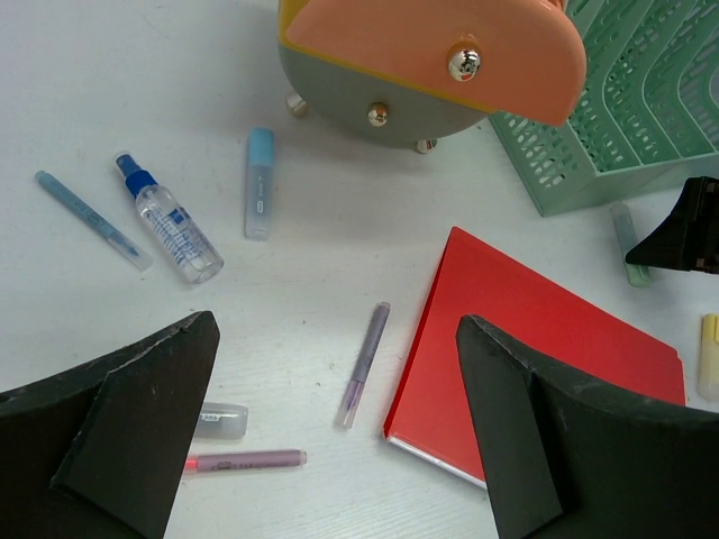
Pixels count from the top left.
Operator: Suppose a cable pulls the red folder and the shiny metal knob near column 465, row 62 toward the lens at the same speed. Does the red folder arrive first?
Robot: no
Operator: If the image is revealed gradually from the bottom up, which of the shiny metal knob or the red folder appears last?
Robot: the shiny metal knob
Operator: Is `depth(the red folder) - depth(the shiny metal knob)` negative or positive?
Robot: positive
Operator: Would pulling the red folder to the left bring it closer to the centre of the photo?
Robot: yes
